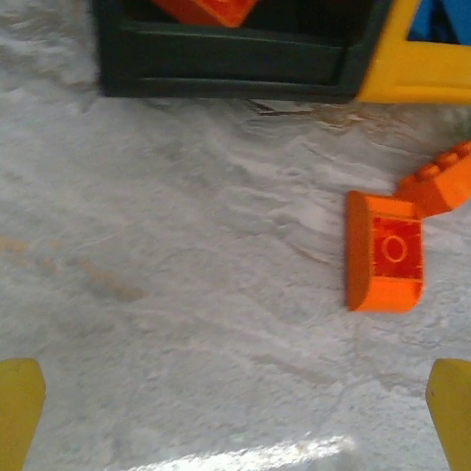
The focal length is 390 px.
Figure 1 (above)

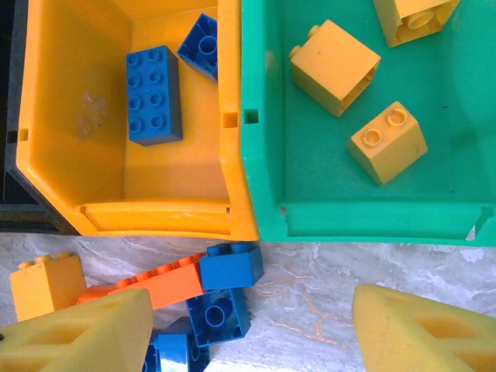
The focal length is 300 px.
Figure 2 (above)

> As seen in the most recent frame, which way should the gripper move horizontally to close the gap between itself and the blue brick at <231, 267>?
Left.
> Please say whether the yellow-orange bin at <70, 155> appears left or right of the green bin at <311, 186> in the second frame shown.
Left.
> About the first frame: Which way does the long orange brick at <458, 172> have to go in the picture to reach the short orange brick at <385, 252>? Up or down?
Down.
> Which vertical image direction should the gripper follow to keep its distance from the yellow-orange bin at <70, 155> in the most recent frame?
Down.
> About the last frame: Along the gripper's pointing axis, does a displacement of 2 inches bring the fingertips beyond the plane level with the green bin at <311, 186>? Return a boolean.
False
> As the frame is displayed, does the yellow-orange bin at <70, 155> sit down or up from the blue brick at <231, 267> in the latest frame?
Up.
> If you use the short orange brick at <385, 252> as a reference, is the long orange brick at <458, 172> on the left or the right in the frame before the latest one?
Right.
